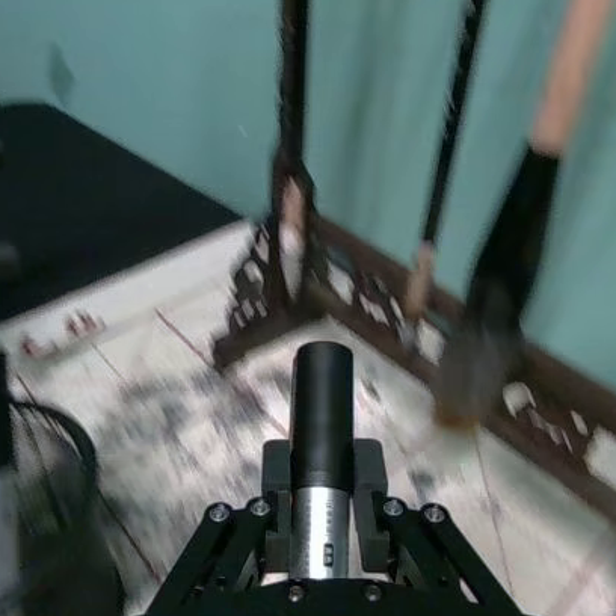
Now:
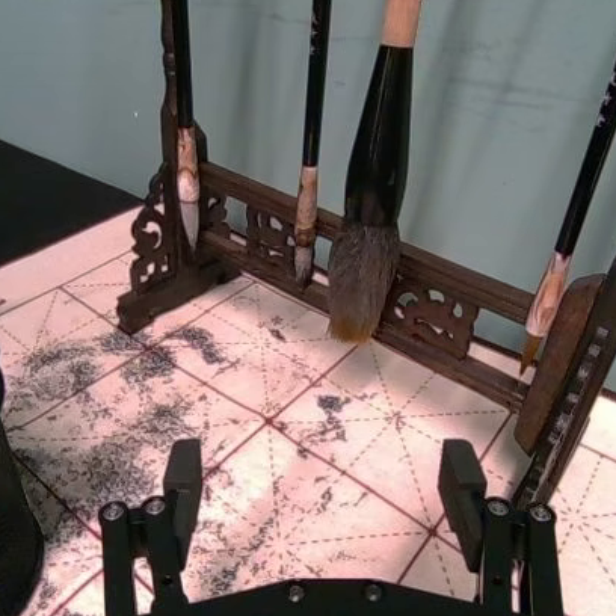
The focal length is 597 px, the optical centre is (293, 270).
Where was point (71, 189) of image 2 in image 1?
[174, 201]
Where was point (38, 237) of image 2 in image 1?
[140, 255]
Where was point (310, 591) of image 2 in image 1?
on the gripper
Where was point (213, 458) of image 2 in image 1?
hidden
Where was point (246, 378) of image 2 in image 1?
hidden
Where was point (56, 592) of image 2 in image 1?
out of view
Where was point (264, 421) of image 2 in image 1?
hidden
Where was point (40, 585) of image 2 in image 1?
out of view
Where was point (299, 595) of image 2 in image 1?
on the gripper
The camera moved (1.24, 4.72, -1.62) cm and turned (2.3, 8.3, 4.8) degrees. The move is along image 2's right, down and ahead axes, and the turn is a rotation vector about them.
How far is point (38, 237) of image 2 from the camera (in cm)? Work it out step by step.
Same point in image 1: (140, 255)
Lens distortion: small
Without the rotation = (140, 255) rotated by (-2.3, -8.3, -4.8) degrees = (44, 296)
Shift in y = 296 − 237 = 59 px
Pixels from centre = 296 − 270 = 26 px
Depth = (focal length × move down − pixels from centre × move ahead) ÷ shift = (597 × 4.72 − 26 × (-1.62)) ÷ 59 = (2817.84 − (-42.12)) ÷ 59 = 2859.96 ÷ 59 = 48.5 cm
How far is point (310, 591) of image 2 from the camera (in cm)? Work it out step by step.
Same point in image 1: it moves with the camera, so can't triangulate
Estimated depth ≈ 10.3 cm
